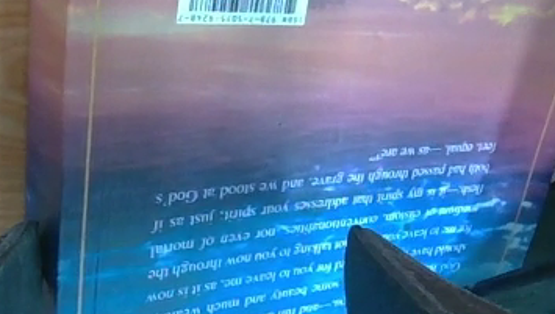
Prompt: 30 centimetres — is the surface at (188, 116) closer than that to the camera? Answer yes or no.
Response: Yes

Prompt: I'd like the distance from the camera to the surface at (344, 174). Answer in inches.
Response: Roughly 6.5 inches.

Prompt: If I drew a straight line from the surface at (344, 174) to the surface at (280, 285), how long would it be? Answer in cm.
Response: Around 3.2 centimetres, point to point.

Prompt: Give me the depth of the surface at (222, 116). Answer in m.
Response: 0.141 metres, roughly.

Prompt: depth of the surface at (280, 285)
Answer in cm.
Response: It's about 16.9 centimetres away.

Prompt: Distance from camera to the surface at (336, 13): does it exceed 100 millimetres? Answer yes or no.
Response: Yes

